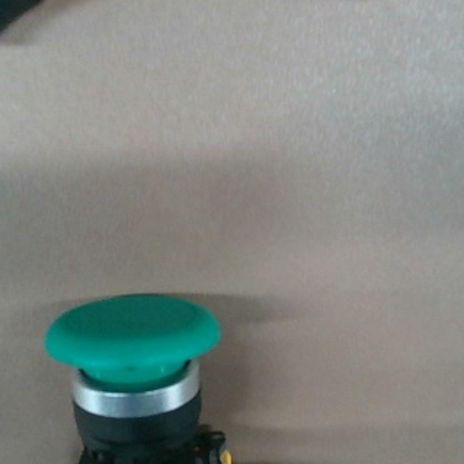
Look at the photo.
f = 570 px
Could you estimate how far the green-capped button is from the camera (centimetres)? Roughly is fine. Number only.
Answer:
11
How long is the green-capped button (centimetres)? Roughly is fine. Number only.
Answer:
3
